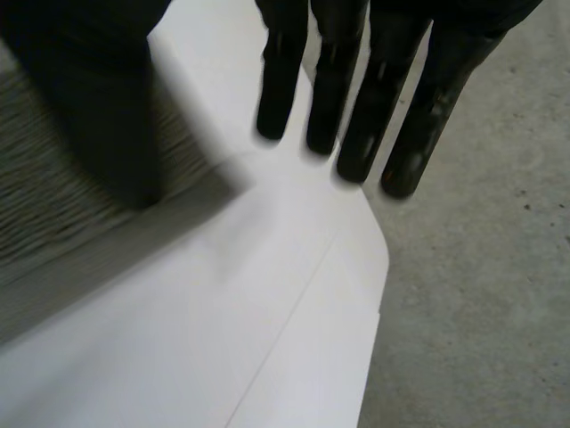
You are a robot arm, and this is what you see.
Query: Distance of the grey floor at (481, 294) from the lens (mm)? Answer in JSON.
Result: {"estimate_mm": 576}
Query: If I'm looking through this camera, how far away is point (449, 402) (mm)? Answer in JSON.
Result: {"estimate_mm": 680}
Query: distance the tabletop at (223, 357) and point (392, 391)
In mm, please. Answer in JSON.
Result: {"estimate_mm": 643}
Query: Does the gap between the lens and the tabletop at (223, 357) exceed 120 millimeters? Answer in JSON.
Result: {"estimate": true}
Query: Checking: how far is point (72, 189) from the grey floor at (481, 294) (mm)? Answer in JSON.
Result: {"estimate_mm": 611}
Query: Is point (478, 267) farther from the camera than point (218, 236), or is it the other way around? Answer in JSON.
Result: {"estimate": "point (478, 267)"}
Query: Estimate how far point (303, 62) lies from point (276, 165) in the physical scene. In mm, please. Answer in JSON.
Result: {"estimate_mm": 268}
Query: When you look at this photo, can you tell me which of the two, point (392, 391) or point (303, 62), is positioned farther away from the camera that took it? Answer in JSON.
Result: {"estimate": "point (392, 391)"}
